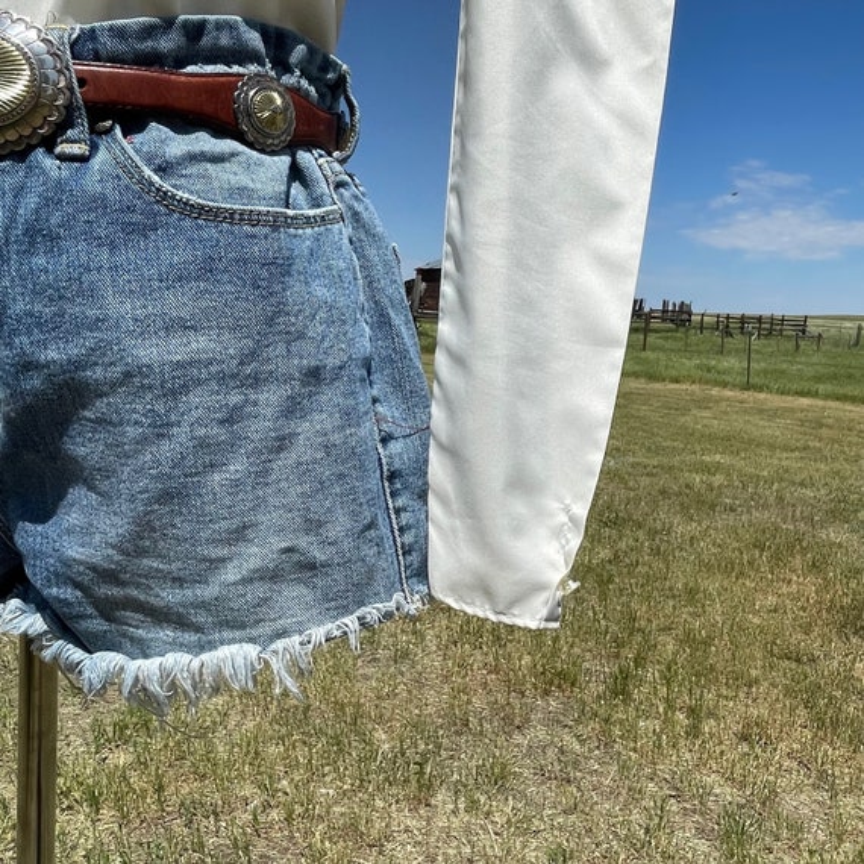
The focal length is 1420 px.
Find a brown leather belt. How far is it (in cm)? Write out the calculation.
Location: (212, 102)
Edges: (76, 75), (340, 126)
Size in the image = sqrt((340 - 76)**2 + (126 - 75)**2) = 269 px
Actual size ~ 12.9 cm
Depth = focal length * actual size / size in the image = 1420 * 12.9 / 269 = 68.1 cm
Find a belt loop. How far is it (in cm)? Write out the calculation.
Location: (76, 108)
Edges: (64, 28), (76, 161)
Size in the image = sqrt((76 - 64)**2 + (161 - 28)**2) = 134 px
Actual size ~ 6.2 cm
Depth = focal length * actual size / size in the image = 1420 * 6.2 / 134 = 65.7 cm
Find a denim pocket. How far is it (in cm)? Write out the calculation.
Location: (219, 176)
Edges: (97, 140), (337, 206)
Size in the image = sqrt((337 - 97)**2 + (206 - 140)**2) = 249 px
Actual size ~ 11.8 cm
Depth = focal length * actual size / size in the image = 1420 * 11.8 / 249 = 67.3 cm
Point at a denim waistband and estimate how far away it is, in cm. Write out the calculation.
Location: (208, 58)
Edges: (62, 49), (347, 67)
Size in the image = sqrt((347 - 62)**2 + (67 - 49)**2) = 286 px
Actual size ~ 13.8 cm
Depth = focal length * actual size / size in the image = 1420 * 13.8 / 286 = 68.5 cm
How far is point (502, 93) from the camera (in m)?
0.675
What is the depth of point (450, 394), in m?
0.706
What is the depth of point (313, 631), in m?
0.700
